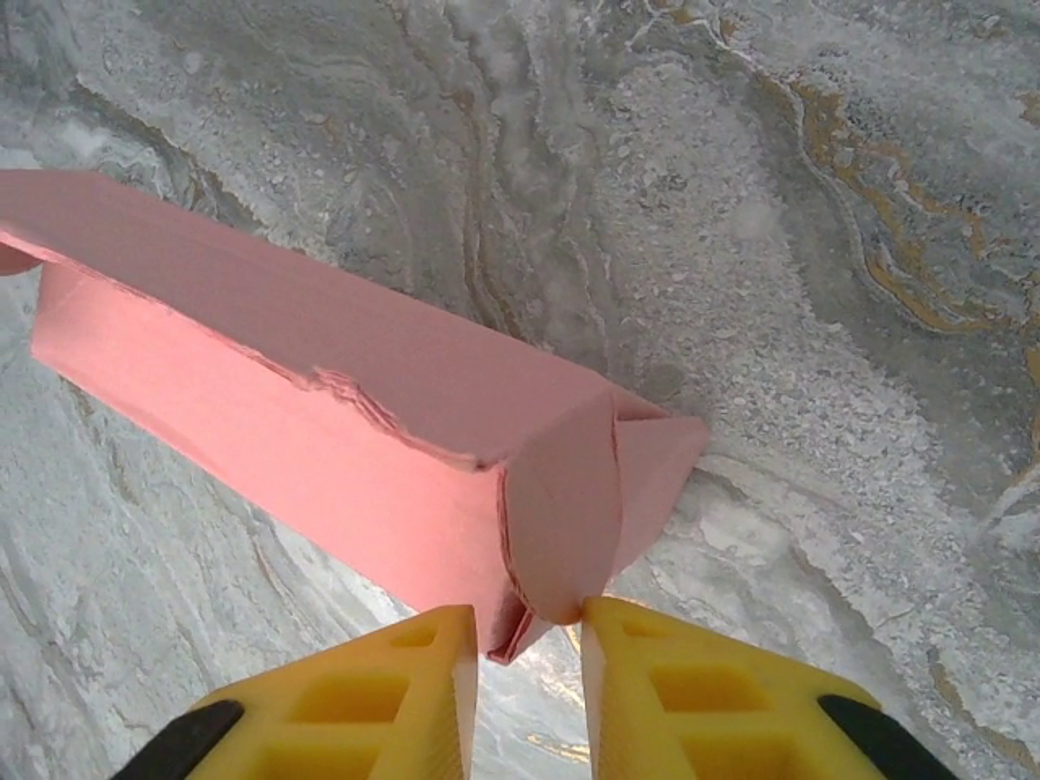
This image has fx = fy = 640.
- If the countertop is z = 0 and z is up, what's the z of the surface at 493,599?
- 10.9 centimetres
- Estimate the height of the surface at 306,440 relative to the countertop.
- 10.9 centimetres
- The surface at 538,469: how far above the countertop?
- 11.9 centimetres
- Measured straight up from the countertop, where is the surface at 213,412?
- 10.7 centimetres
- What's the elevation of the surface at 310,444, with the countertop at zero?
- 10.9 centimetres
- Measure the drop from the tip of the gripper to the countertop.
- 11.0 centimetres
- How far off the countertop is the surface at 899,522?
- 0.0 centimetres
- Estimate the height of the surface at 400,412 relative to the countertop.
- 12.9 centimetres
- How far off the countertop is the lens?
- 19.7 centimetres
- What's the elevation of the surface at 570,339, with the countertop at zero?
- 0.0 centimetres
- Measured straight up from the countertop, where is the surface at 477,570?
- 11.1 centimetres
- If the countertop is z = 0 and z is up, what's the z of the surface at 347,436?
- 11.1 centimetres
